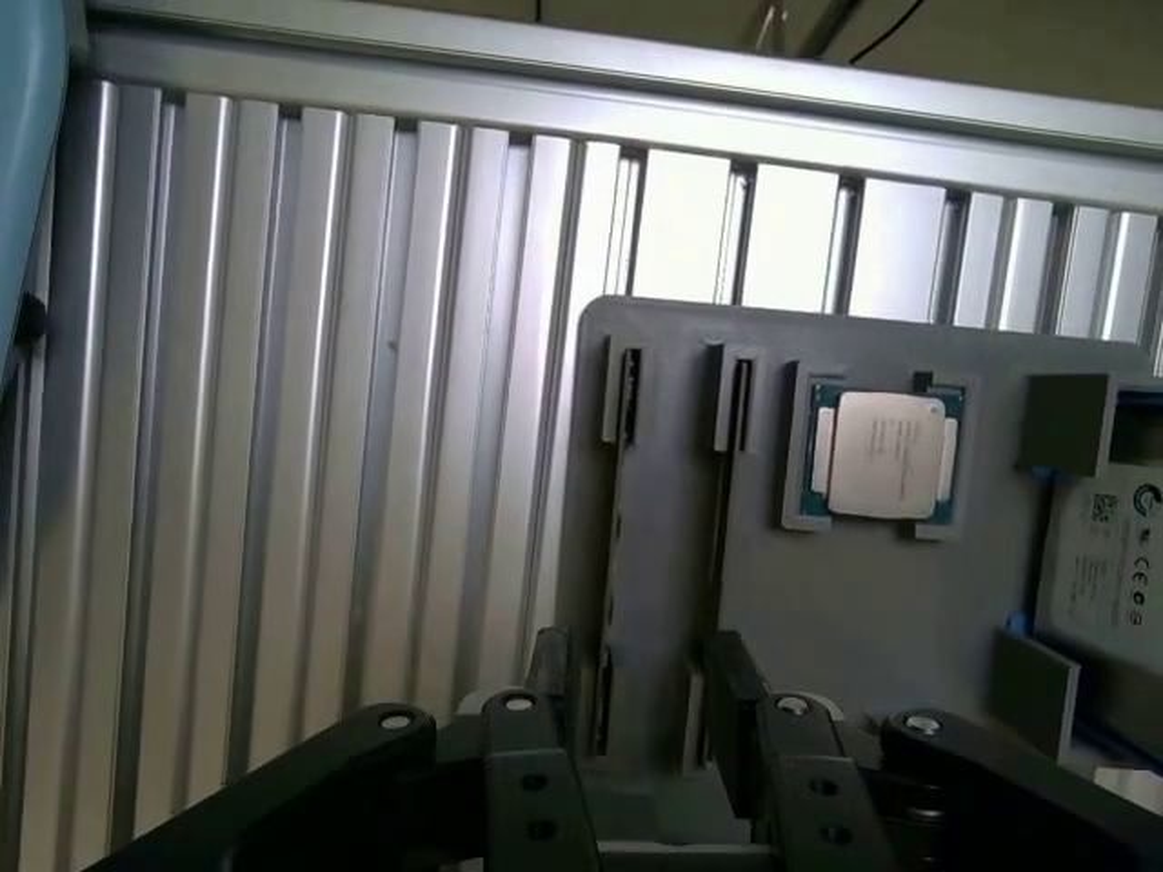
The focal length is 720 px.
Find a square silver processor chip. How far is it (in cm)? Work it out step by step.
Location: (885, 435)
Opposite edges: (881, 516), (892, 395)
Apparent size = √((892 - 881)² + (516 - 395)²) = 121 px
Physical size ≈ 4.2 cm
Depth = focal length · physical size / apparent size = 720 · 4.2 / 121 = 25.0 cm
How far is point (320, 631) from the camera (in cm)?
26.1
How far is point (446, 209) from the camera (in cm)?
25.6
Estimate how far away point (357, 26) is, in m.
0.25
